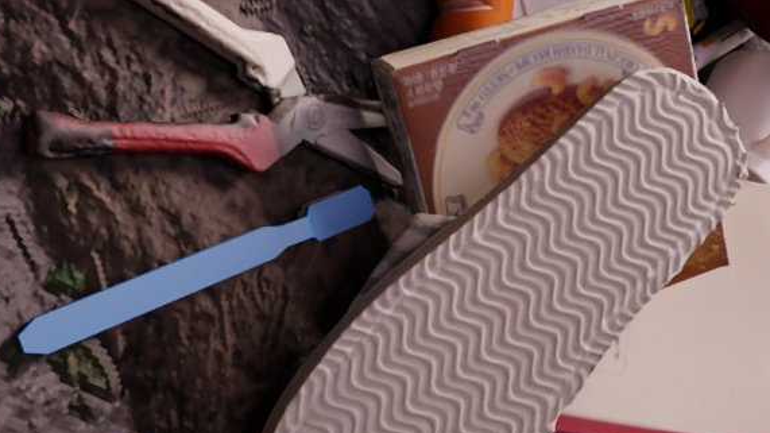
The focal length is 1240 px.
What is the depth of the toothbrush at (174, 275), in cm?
50.6
